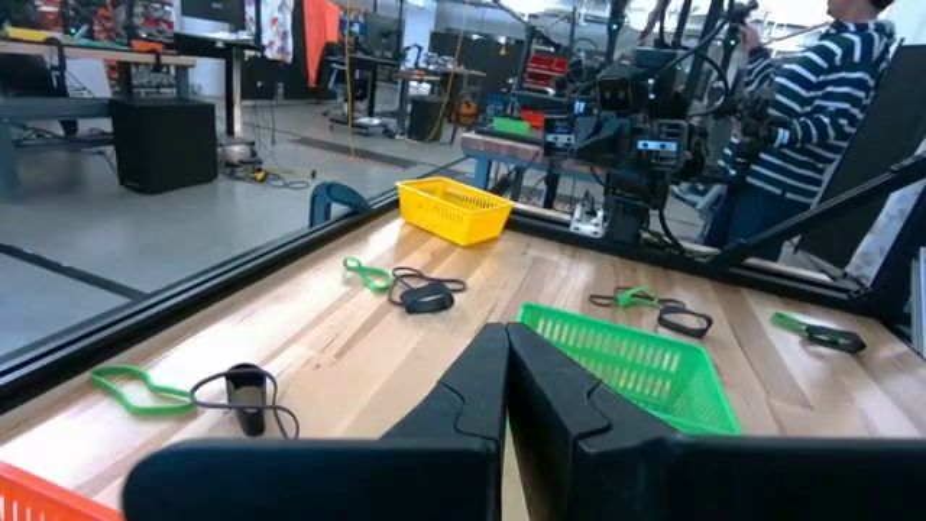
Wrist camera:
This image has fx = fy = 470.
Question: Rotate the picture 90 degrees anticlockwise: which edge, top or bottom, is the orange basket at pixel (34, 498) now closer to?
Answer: bottom

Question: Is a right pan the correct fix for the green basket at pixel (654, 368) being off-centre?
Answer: yes

